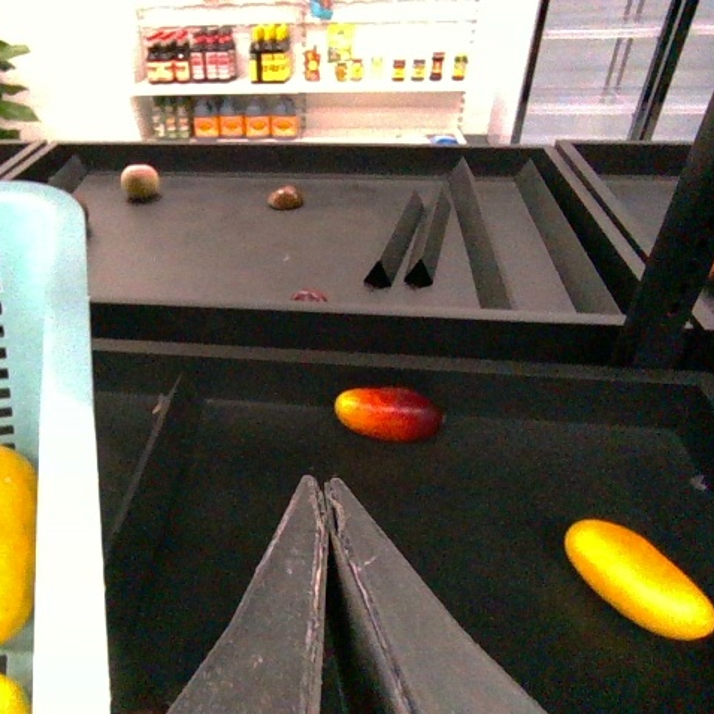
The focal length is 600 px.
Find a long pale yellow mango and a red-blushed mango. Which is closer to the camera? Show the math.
Long pale yellow mango: at (641, 577), depth ≈ 50.3 cm
Red-blushed mango: at (389, 411), depth ≈ 69.1 cm
Compare the depths: 50.3 < 69.1
Closer to the camera: long pale yellow mango
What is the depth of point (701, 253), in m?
0.62
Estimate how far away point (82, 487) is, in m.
0.18
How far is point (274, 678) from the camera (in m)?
0.06
